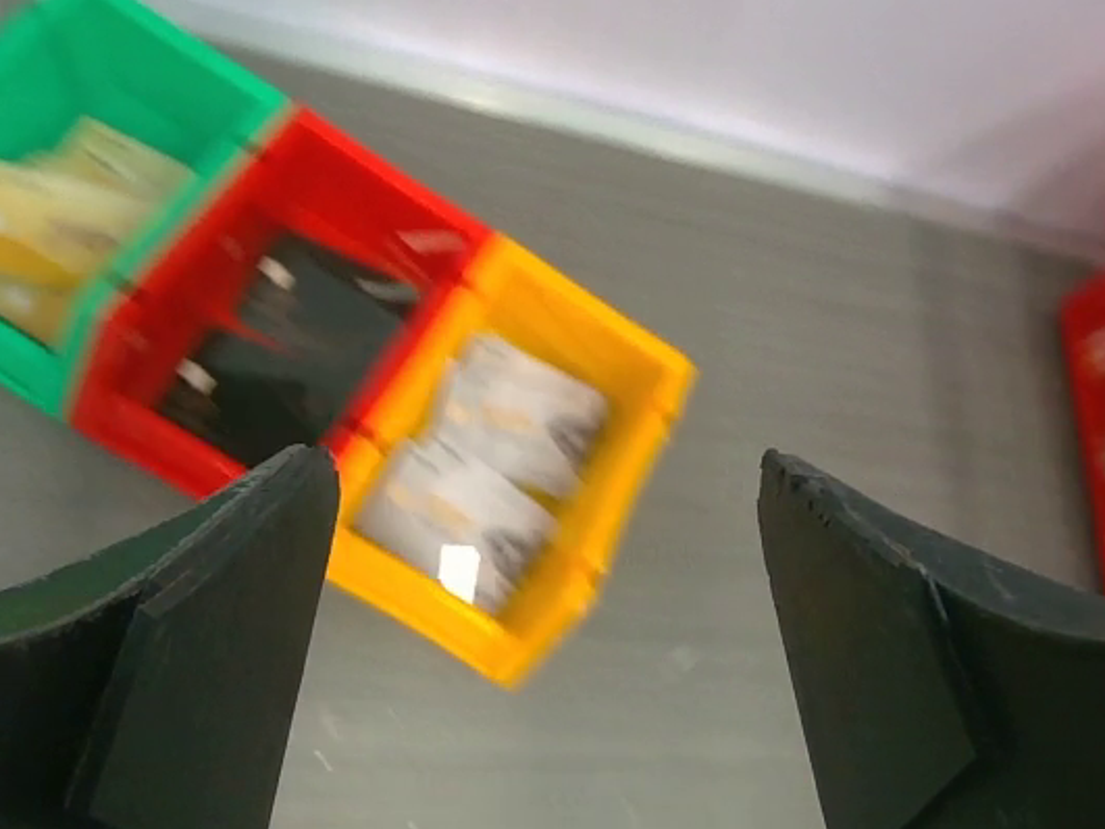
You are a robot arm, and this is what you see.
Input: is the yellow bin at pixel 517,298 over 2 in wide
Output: Yep.
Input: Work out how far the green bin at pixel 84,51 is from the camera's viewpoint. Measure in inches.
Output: 15.8 in.
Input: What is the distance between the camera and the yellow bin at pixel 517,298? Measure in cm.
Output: 43.1 cm.
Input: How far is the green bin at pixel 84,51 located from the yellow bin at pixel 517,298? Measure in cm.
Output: 24.8 cm.
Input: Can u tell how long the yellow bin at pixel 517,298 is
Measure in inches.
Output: 7.2 in.
